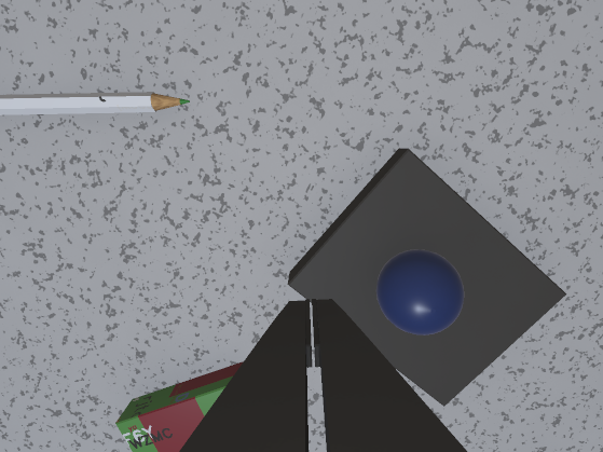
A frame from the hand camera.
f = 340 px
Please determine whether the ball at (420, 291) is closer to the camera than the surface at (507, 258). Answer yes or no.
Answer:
yes
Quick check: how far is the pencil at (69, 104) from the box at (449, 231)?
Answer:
20.4 centimetres
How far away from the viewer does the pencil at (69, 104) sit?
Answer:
17.7 centimetres
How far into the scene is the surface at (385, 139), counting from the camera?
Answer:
18.5 centimetres
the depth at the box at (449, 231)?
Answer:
17.5 centimetres
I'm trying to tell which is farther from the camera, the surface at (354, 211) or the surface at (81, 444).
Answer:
the surface at (81, 444)
